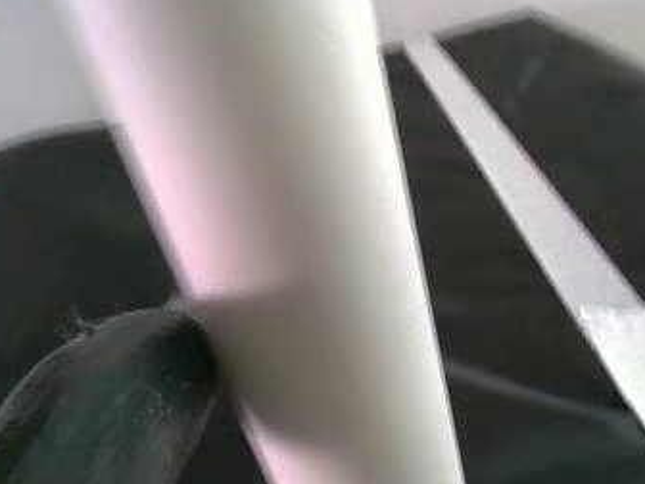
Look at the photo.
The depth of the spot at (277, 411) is 96 millimeters.
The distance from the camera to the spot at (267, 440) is 100 millimeters.
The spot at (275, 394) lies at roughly 94 millimeters from the camera.
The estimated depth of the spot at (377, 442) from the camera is 98 millimeters.
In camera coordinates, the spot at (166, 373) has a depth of 82 millimeters.
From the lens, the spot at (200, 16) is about 67 millimeters away.
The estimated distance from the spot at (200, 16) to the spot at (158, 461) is 43 millimeters.
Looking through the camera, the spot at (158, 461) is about 78 millimeters away.
